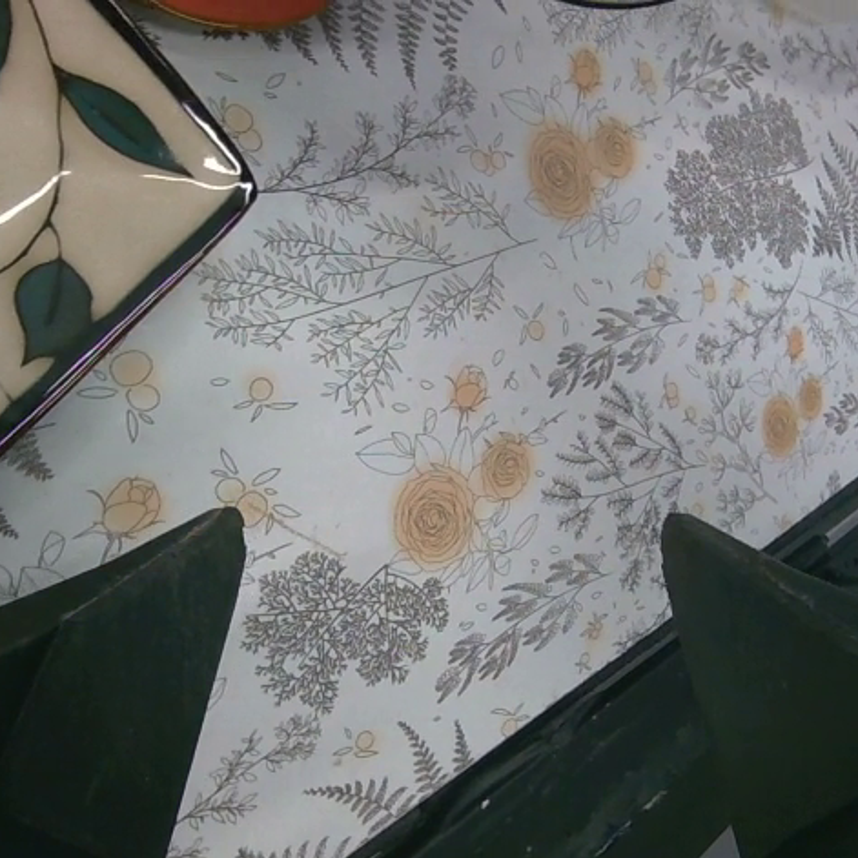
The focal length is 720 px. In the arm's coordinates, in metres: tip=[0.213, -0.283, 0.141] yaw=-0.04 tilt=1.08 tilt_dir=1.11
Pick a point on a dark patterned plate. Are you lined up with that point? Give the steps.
Dark patterned plate: at (64, 177)
Where the gripper would land if lowered vertically: (237, 510)
Error right in the image ≈ -0.062 m
Error up in the image ≈ 0.090 m
Image right, in the arm's axes = (cos(yaw), sin(yaw)) = (cos(-0.04), sin(-0.04)) = (0.999, -0.040)
Image up, in the arm's axes = (-sin(yaw), cos(yaw)) = (0.040, 0.999)
Move = error right × image right + error up × image up = -0.062 × (0.999, -0.040) + 0.090 × (0.040, 0.999) = (-0.058, 0.092) m
Goal = tip + move = (0.213, -0.283) + (-0.058, 0.092) = (0.155, -0.191) m
Distance to move = √((-0.058)² + 0.092²) = 0.109 m
Lined up (within 0.02 m)? 0.109 ≥ 0.02, so no
